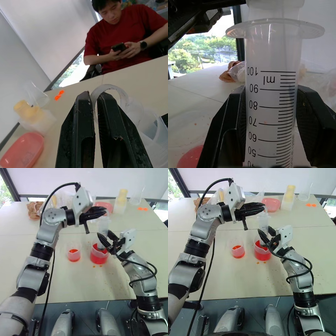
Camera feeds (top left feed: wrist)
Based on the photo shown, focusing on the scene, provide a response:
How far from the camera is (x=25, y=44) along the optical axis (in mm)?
911

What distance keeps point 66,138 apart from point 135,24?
3.536 feet

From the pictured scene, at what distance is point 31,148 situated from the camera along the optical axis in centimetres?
41.3

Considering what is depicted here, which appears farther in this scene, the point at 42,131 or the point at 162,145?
the point at 42,131

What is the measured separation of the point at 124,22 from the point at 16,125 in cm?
96.5

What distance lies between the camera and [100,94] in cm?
9.2

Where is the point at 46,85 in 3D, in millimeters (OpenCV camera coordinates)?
(-270, 11, 981)

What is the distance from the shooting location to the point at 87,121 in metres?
0.065

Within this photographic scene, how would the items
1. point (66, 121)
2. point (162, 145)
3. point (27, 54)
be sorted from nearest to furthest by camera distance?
1. point (66, 121)
2. point (162, 145)
3. point (27, 54)

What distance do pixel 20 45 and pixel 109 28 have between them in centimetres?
64.2

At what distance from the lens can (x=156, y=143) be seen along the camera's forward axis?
0.113m

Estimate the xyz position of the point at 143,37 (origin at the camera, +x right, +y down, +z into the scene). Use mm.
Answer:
(429, -333, 1000)

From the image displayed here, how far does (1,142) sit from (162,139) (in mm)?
726

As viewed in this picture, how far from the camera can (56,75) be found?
1.089 m

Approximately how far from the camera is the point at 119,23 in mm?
1007

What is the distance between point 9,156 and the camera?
1.335ft

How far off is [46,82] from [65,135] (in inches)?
38.02

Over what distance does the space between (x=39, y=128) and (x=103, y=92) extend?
0.418m

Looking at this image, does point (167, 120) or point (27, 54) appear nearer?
point (167, 120)

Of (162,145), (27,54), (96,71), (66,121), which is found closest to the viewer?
(66,121)

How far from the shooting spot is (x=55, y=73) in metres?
1.089

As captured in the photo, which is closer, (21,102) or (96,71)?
(21,102)

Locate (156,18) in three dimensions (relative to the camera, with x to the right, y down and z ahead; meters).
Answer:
(0.483, -0.440, 0.933)
